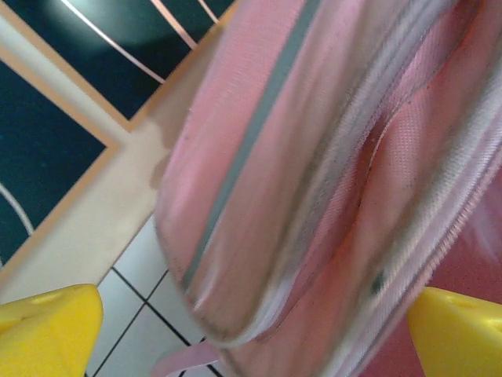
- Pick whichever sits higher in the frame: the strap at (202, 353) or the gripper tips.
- The gripper tips are higher in the frame.
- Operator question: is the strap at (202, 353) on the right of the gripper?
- nope
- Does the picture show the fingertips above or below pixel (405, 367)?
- In the picture, the fingertips are above pixel (405, 367).
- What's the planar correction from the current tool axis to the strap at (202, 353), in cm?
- To center the strap at (202, 353) on the tool axis, the gripper moves 4.7 centimetres left and 19.6 centimetres down.
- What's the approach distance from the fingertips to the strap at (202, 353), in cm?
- Only counting the approach direction, the strap at (202, 353) is forward of the fingertip plane by 12.4 centimetres.
